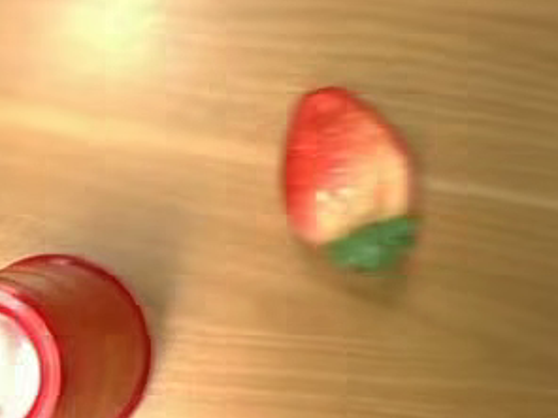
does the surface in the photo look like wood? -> yes, it has a light brown wood grain look.
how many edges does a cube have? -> a cube has 12 edges.
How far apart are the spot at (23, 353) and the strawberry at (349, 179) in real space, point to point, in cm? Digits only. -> 14.9
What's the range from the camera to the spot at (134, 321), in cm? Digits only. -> 33.8
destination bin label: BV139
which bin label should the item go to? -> it should go to the bin labelled BV139.
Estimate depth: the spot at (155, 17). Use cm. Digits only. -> 36.8
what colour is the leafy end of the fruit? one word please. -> green
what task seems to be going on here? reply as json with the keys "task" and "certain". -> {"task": "maybe reaching for the strawberry", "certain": false}
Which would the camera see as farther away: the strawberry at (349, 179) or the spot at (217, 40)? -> spot at (217, 40)
